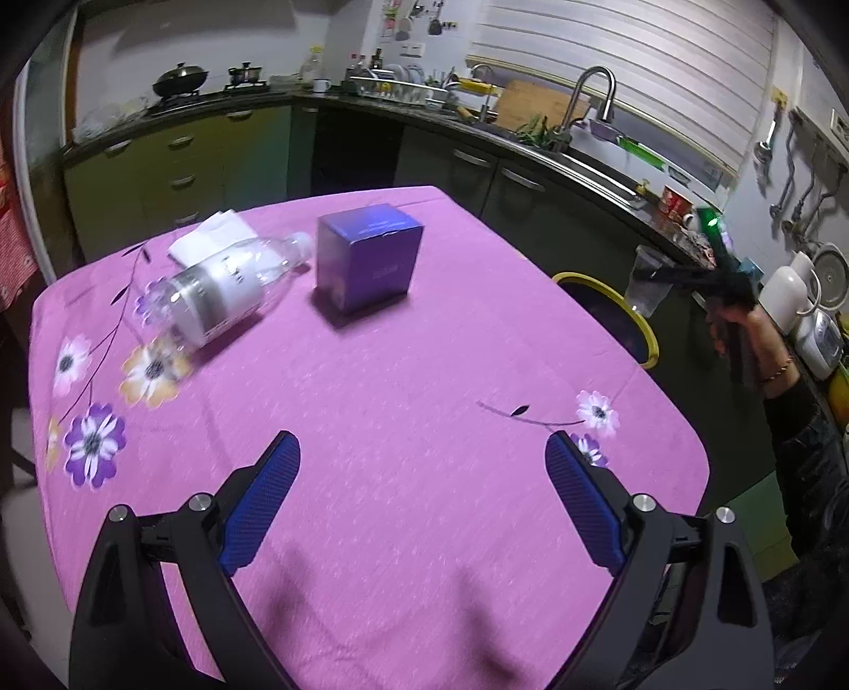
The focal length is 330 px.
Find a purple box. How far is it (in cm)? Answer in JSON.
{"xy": [366, 252], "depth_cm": 24.6}
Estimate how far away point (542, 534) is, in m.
0.180
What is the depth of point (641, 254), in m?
0.338
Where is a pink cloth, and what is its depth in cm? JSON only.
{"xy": [423, 554], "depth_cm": 16.1}
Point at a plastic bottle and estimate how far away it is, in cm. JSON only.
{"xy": [196, 305], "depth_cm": 19.1}
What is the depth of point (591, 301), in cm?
56.9
